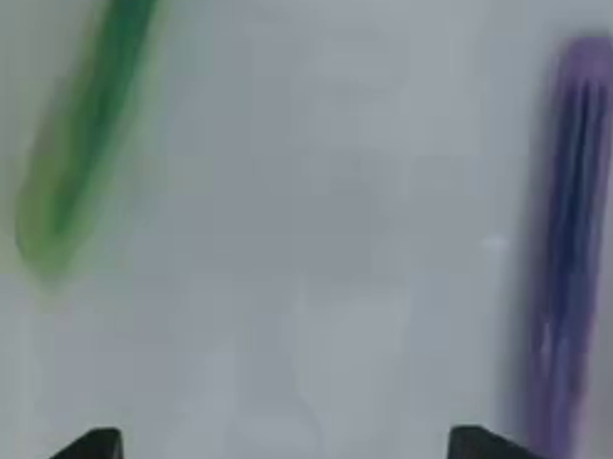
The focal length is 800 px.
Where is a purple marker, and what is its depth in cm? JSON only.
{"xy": [564, 238], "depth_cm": 15.2}
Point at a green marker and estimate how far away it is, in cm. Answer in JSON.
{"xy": [95, 90], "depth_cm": 14.3}
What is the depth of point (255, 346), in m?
0.160
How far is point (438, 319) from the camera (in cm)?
15.9
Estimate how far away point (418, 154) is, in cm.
14.8
